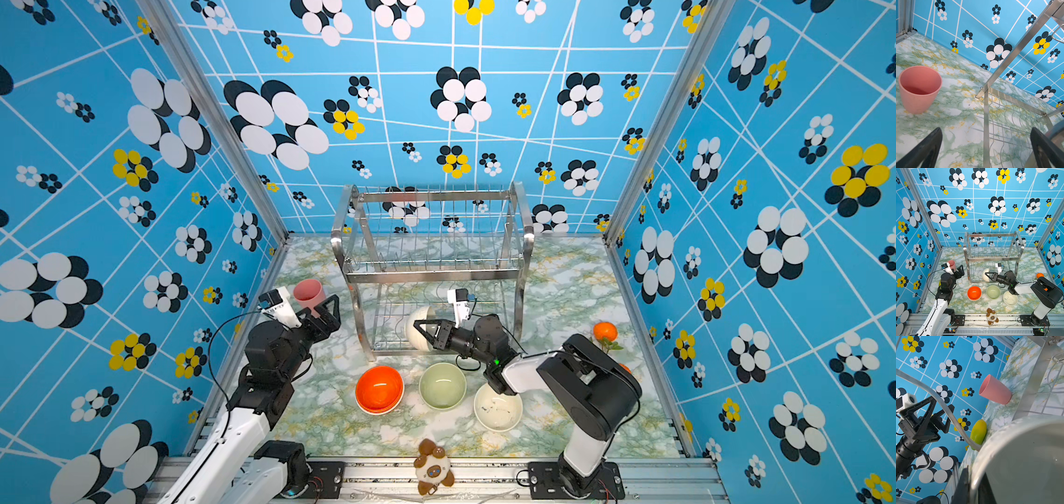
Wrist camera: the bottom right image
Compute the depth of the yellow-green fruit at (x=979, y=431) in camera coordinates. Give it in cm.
46.8
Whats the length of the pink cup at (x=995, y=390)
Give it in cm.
12.2
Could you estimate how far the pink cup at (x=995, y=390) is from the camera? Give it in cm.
40.0
